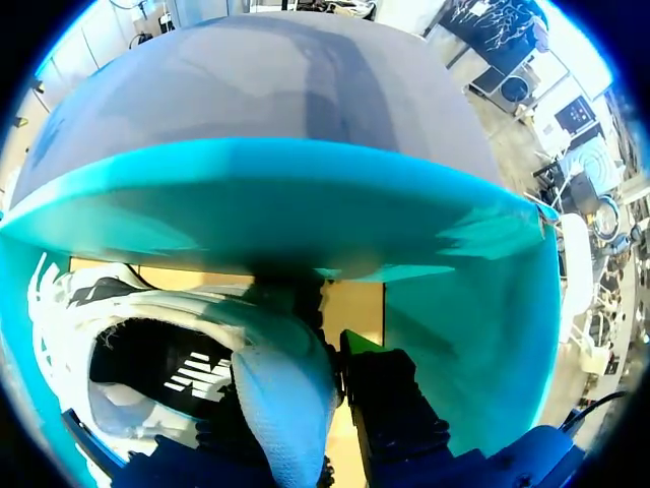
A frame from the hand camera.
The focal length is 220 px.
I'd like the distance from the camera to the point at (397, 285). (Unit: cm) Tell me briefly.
14.4 centimeters or so.
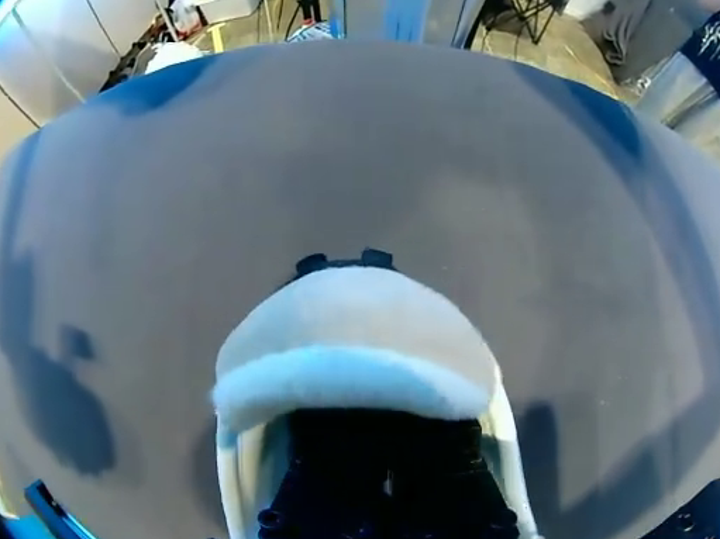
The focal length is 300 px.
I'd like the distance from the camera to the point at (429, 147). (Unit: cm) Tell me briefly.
17.6 centimeters or so.
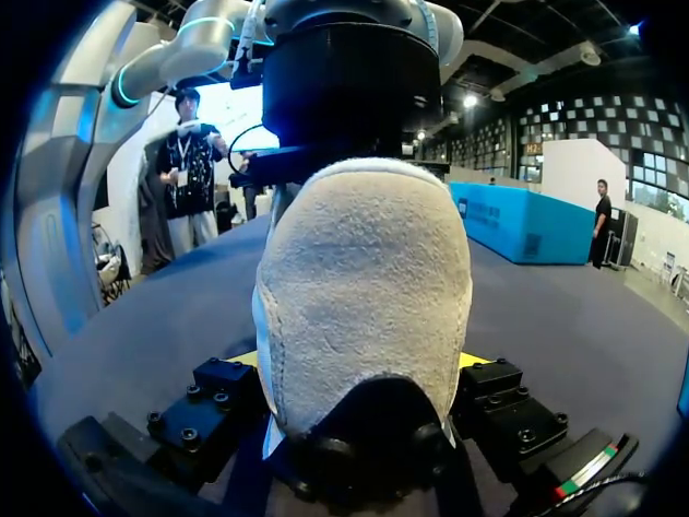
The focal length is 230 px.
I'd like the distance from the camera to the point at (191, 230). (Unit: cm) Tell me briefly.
131.6 centimeters or so.
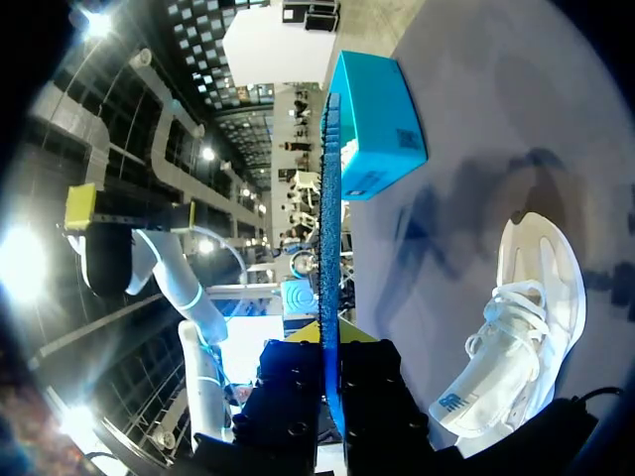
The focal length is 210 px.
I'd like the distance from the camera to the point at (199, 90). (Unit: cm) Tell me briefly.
462.6 centimeters or so.
